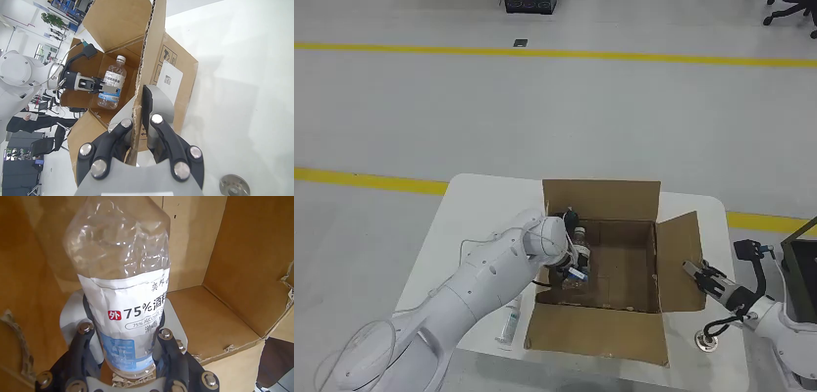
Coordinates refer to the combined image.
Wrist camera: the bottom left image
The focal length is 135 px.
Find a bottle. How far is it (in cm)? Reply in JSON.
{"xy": [124, 264], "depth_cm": 6.6}
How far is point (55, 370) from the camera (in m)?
0.07
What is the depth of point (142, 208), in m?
0.06
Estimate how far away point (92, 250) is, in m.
0.07
